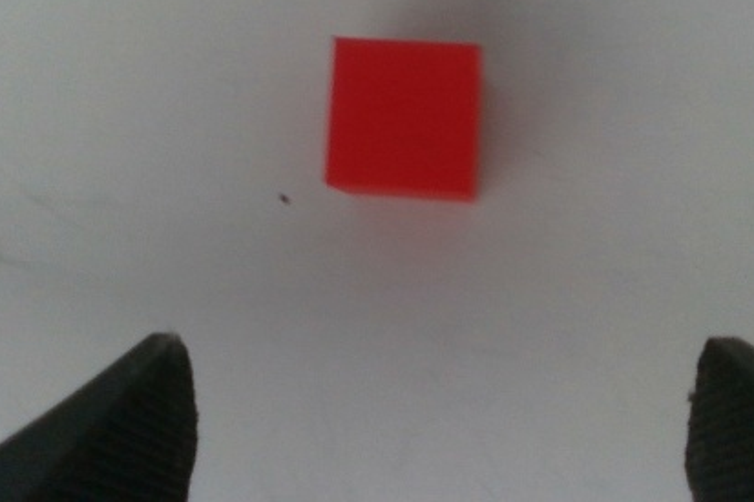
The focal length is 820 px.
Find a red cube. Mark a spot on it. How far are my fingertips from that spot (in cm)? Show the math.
Where the fingertips would meet: at (444, 391), depth ≈ 11.9 cm
Red cube: at (402, 119), depth ≈ 27.8 cm
Forward = object depth - fingertip depth = 27.8 - 11.9 = 15.9 cm
Right of the fingertips ≈ -0.5 cm
Down from the fingertips ≈ -4.9 cm
Straight-line distance = √(forward² + right² + down²) = √(15.9² + (-0.5)² + (-4.9)²) = 16.6 cm
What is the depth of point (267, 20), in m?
0.33
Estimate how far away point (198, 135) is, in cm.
33.1
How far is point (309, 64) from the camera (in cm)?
33.0
